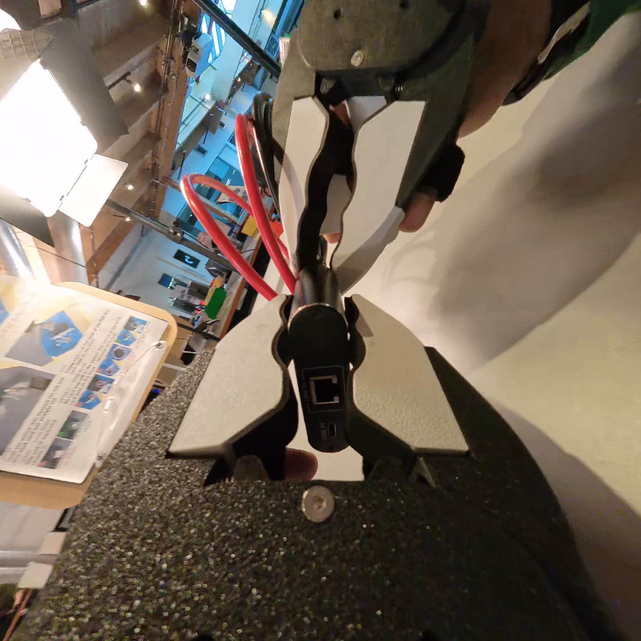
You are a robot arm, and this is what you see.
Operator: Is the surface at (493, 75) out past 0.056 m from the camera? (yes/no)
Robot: Yes.
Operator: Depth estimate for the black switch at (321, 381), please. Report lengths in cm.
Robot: 10.1
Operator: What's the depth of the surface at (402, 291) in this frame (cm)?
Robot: 24.7
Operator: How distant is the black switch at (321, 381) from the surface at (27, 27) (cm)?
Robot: 292.7
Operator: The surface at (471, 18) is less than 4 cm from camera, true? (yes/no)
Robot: No.
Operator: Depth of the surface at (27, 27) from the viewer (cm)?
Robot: 161.4
